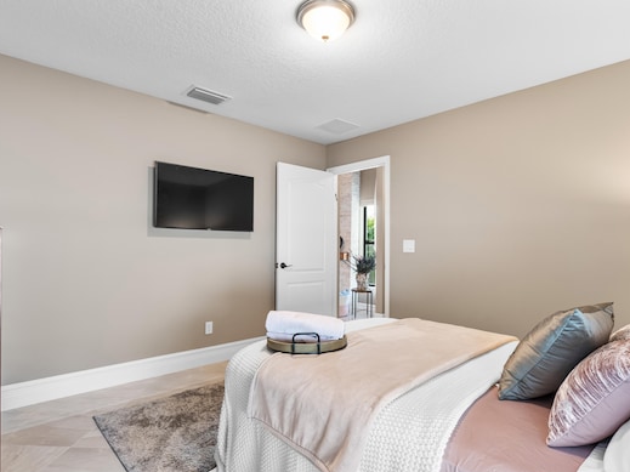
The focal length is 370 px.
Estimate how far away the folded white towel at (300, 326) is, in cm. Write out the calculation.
Endpoints: (265, 323), (345, 331)
True size ≈ 38.2 cm
Size in the image = sqrt((345 - 265)^2 + (331 - 323)^2) = 80 px
Depth = focal length * true size / size in the image = 370 * 38.2 / 80 = 176.7 cm
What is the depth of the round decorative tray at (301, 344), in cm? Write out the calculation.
Endpoints: (266, 346), (347, 345)
True size ≈ 36.1 cm
Size in the image = sqrt((347 - 266)^2 + (346 - 345)^2) = 81 px
Depth = focal length * true size / size in the image = 370 * 36.1 / 81 = 164.9 cm
